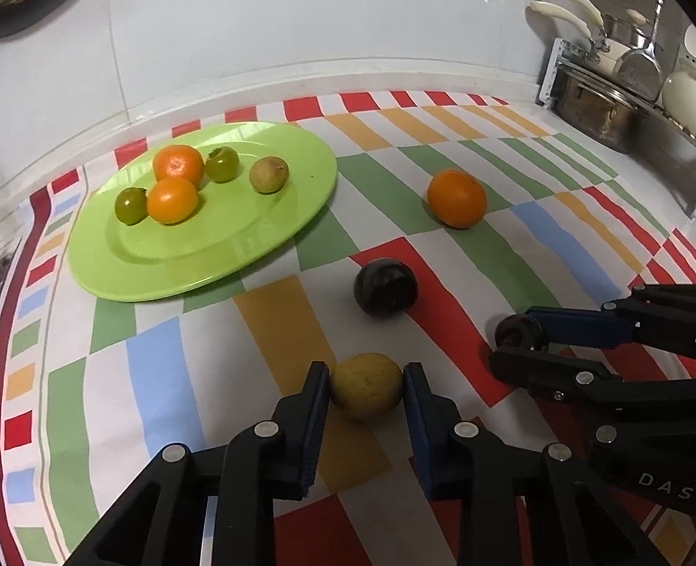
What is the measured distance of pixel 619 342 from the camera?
0.329 ft

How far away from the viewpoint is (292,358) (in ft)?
0.454

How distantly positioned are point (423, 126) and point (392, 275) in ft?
0.850

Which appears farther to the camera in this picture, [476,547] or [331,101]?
[331,101]

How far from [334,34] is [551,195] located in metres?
0.313

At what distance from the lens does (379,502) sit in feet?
0.322

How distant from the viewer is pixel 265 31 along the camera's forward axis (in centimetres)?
26.4

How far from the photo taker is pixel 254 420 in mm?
119

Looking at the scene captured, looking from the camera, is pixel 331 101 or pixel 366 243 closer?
pixel 366 243

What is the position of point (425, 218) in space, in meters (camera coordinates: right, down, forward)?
(0.052, -0.044, 0.204)

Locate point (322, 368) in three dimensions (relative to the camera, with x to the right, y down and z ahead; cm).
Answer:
(-1.0, 3.1, 11.3)

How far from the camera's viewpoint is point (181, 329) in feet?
0.480

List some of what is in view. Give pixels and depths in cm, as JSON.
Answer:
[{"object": "orange", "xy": [457, 198], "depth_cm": 17.9}, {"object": "green plate", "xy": [246, 245], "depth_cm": 16.5}, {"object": "striped cloth", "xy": [174, 353], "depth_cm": 13.7}, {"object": "yellow fruit", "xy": [366, 392], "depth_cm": 10.5}, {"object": "dark plum", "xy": [385, 286], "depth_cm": 13.9}, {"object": "brownish round fruit", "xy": [268, 174], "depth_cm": 19.6}]

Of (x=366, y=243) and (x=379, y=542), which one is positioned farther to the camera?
(x=366, y=243)

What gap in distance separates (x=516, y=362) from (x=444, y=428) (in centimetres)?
5.7

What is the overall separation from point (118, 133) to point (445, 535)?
43.0 centimetres

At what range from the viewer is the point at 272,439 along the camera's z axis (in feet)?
0.239

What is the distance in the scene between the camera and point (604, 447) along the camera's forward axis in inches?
2.19
